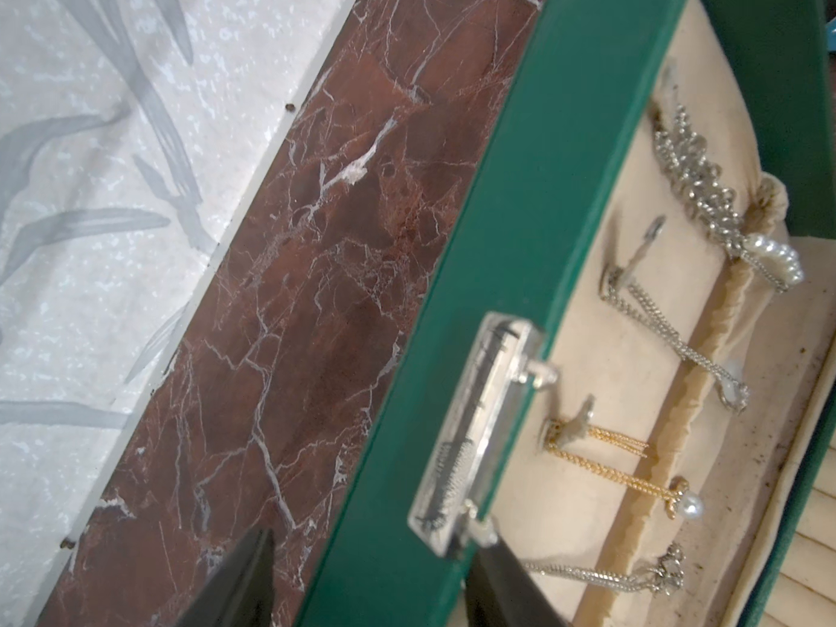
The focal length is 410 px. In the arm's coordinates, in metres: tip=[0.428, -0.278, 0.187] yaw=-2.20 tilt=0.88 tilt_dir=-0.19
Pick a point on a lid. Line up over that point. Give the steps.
Lid: pixel (510, 209)
Going straight down, the gripper lands at: (367, 548)
Offset right in the picture ≈ 0.043 m
Offset up in the picture ≈ 0.056 m
Picture right, in the arm's axes = (cos(yaw), sin(yaw)) = (cos(-2.20), sin(-2.20)) = (-0.589, -0.808)
Picture up, in the arm's axes = (-sin(yaw), cos(yaw)) = (0.808, -0.589)
Move = offset right * picture right + offset up * picture up = 0.043 * (-0.589, -0.808) + 0.056 * (0.808, -0.589) = (0.020, -0.068) m
New position = tip + move = (0.428, -0.278) + (0.020, -0.068) = (0.448, -0.346) m
Distance to move = sqrt(0.020^2 + (-0.068)^2) = 0.071 m
Lined up before moving (within 0.02 m)? 0.071 >= 0.02, so no
